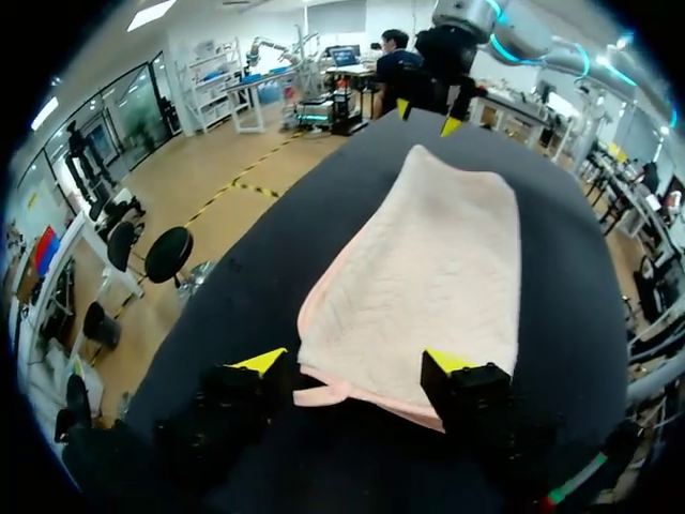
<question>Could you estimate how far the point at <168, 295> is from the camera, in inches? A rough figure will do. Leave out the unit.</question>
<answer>41</answer>
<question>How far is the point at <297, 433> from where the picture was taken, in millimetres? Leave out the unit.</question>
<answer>149</answer>
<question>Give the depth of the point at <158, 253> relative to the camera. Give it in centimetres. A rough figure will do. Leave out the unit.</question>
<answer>77</answer>
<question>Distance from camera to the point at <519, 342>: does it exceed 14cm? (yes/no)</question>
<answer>Yes</answer>
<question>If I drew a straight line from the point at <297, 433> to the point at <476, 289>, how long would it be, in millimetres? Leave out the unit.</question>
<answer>213</answer>
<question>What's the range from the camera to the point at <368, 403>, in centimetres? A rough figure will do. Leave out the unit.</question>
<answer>17</answer>
